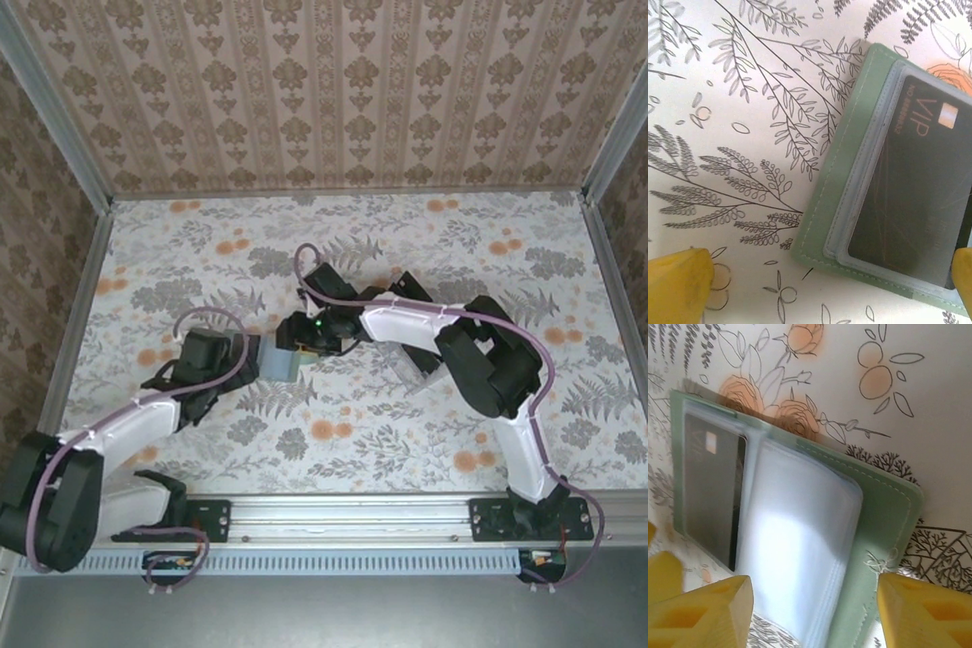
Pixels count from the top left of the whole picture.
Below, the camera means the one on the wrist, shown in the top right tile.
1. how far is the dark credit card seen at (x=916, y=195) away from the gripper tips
45 millimetres
